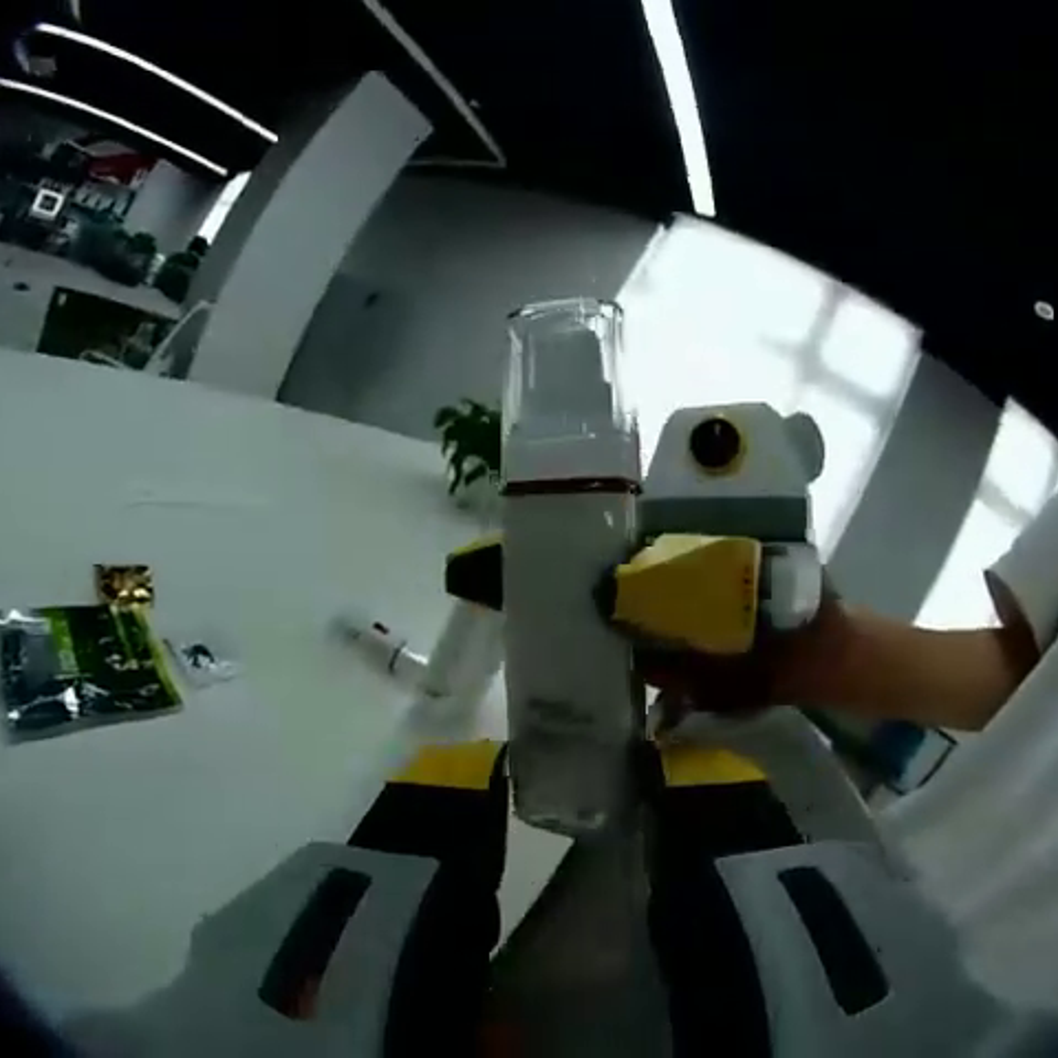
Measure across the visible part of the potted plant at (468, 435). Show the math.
Actual size: about 26.9 cm
Edge pixels: (465, 399), (476, 502)
Size in the image = sqrt((476 - 465)^2 + (502 - 399)^2) = 104 px
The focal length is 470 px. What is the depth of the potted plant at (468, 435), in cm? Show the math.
Distance = focal length * actual size / size in the image = 470 * 26.9 / 104 = 121.6 cm
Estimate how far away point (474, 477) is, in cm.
114.3
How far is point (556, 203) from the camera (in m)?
2.689
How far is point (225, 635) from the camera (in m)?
0.324
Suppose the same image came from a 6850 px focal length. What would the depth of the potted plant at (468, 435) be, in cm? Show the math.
Distance = focal length * actual size / size in the image = 6850 * 26.9 / 104 = 1771.8 cm
